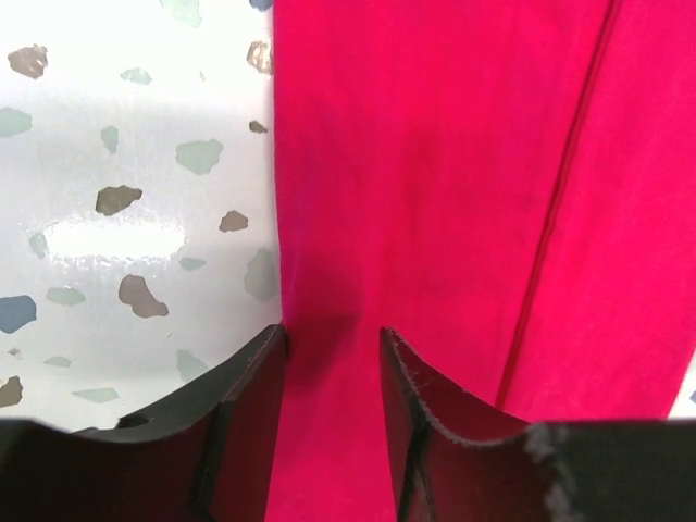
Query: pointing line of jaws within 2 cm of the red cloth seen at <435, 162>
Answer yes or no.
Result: no
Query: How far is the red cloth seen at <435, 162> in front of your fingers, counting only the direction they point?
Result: approx. 2.1 in
